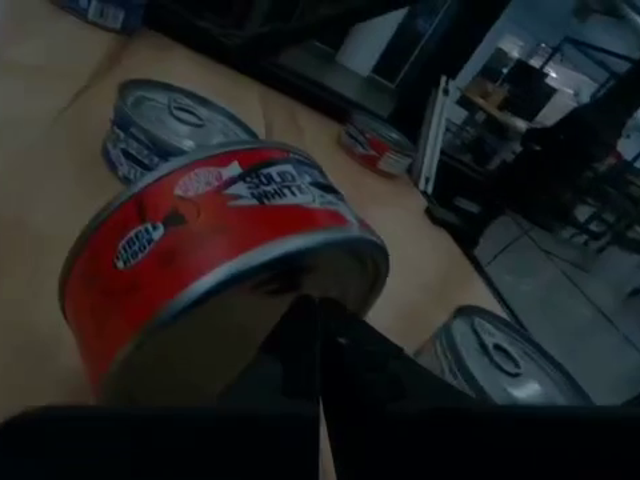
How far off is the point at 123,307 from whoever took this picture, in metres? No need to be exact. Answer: Approximately 0.09 m.
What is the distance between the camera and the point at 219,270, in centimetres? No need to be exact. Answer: Approximately 9 cm.
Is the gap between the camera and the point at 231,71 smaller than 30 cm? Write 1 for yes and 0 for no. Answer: 0
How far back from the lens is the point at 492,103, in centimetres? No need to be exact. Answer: Approximately 476 cm.
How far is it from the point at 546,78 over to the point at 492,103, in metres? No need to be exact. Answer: Approximately 0.58 m.
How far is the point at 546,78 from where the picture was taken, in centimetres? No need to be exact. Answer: Approximately 471 cm.
